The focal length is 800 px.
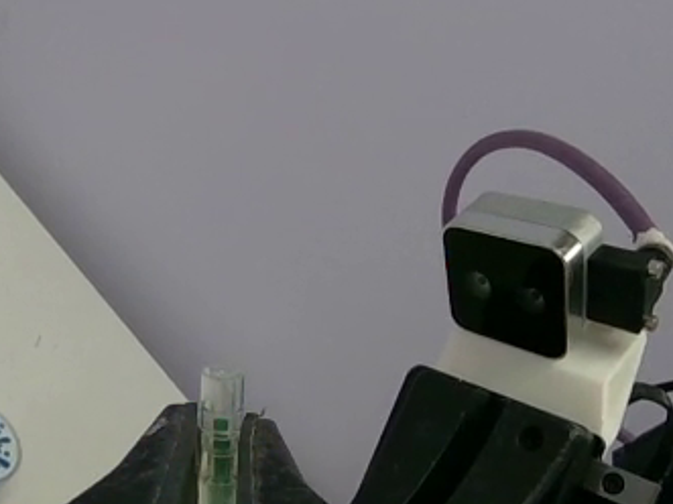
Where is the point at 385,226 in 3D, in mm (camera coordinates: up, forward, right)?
(21, 750, 43)

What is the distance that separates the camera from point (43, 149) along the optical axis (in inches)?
32.87

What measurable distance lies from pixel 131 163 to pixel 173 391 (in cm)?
23.5

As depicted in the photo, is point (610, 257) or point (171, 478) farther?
point (610, 257)

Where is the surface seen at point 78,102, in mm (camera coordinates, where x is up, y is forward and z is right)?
(152, 814, -265)

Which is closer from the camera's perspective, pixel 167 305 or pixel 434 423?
pixel 434 423

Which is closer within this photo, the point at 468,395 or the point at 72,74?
the point at 468,395

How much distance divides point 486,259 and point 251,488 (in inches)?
6.21

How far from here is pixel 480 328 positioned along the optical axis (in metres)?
0.257

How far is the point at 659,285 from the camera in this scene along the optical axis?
238mm

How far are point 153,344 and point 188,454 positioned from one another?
0.748 metres

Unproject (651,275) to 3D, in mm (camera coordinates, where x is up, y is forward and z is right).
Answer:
(-7, 233, 87)

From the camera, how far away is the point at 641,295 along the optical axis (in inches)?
9.16

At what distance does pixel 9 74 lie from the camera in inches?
32.73

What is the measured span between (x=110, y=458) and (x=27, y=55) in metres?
0.435

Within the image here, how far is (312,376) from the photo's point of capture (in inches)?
31.29

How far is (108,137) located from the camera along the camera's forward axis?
0.812 m

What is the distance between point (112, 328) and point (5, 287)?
119 mm

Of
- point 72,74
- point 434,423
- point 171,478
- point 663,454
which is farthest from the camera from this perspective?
point 72,74

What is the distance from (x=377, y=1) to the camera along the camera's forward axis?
0.720 m

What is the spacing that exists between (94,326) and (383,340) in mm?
279

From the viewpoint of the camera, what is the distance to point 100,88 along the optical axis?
2.639 ft

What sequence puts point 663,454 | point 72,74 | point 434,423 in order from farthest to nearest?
point 72,74 → point 663,454 → point 434,423
